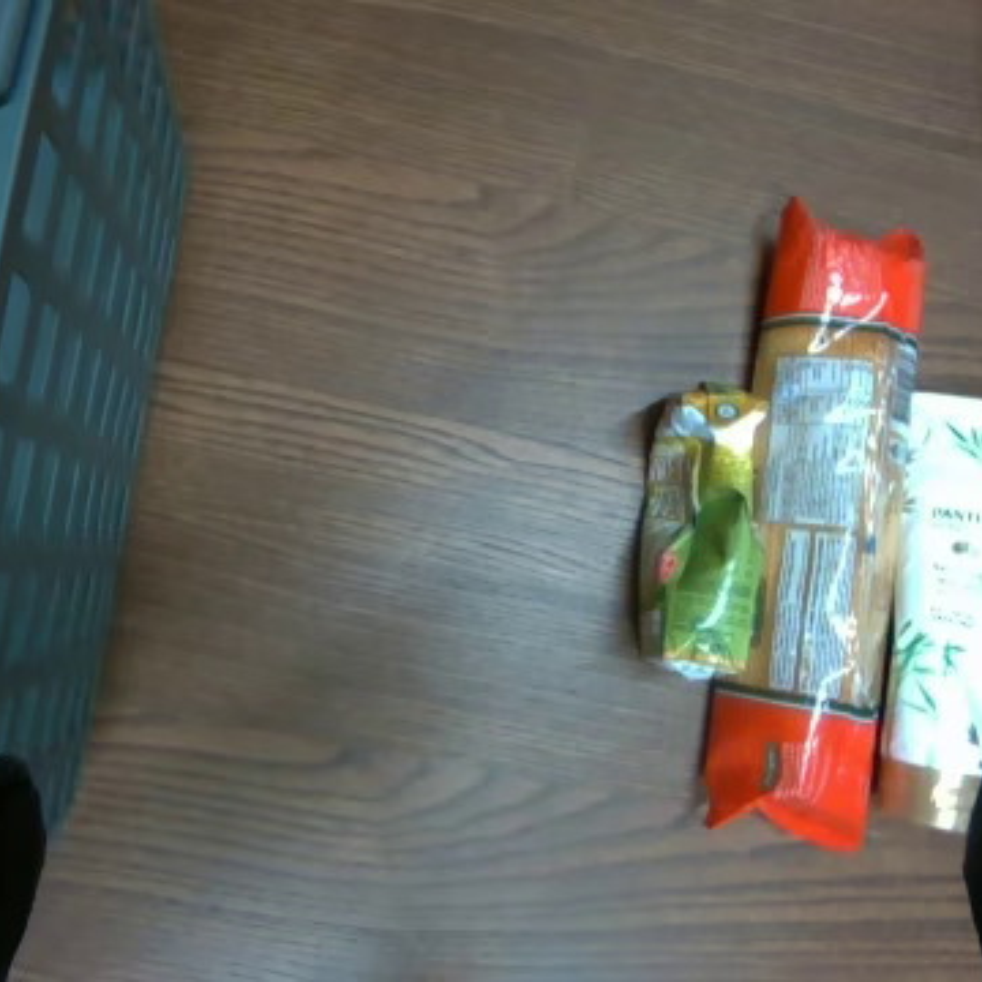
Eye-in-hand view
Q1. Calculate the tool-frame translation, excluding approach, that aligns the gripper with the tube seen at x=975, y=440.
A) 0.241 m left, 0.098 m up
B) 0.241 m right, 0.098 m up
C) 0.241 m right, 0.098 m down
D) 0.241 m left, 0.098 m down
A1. C

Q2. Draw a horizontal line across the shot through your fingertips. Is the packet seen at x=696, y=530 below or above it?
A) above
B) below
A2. A

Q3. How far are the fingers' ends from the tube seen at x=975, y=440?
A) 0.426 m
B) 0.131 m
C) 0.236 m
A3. A

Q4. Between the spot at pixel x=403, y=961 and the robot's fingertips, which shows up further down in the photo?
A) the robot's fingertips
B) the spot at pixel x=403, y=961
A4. B

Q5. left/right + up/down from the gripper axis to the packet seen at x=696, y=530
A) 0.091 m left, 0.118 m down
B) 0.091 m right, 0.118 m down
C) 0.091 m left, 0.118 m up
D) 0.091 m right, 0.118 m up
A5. B

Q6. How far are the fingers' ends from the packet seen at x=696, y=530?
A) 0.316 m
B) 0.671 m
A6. A

